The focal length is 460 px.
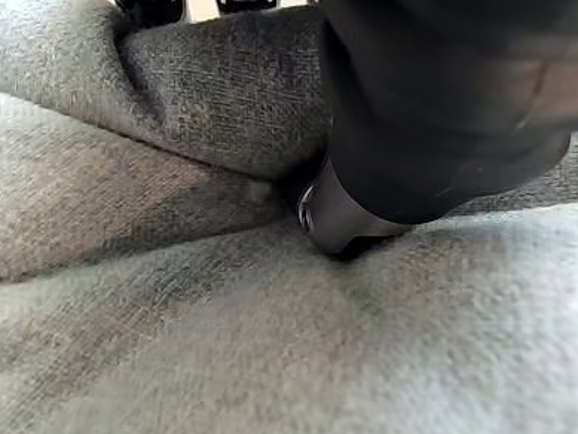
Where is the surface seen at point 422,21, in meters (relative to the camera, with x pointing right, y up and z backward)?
(0.016, 0.023, -0.055)

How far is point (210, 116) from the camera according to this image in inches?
3.40

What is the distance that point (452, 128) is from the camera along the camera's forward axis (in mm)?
62

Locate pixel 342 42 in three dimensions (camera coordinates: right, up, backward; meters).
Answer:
(0.008, 0.025, -0.067)

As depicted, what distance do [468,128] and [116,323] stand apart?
0.065 metres

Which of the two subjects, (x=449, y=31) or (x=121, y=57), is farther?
(x=121, y=57)

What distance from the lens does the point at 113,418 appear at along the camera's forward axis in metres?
0.078

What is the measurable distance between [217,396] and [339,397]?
0.021 m

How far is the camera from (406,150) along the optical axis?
0.228ft

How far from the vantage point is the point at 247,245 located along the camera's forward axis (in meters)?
0.091

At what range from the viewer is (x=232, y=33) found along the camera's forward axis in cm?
8.8

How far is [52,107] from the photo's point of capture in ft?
0.283

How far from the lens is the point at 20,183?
0.255 feet

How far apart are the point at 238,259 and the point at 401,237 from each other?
3.1 centimetres

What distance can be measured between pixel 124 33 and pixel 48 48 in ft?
0.049

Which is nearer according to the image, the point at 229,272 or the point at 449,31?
the point at 449,31

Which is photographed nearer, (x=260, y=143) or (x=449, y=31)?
(x=449, y=31)

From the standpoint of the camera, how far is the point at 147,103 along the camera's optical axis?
0.089 meters

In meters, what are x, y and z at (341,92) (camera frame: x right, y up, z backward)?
(0.008, 0.019, -0.072)

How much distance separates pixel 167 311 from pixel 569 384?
6.4 cm
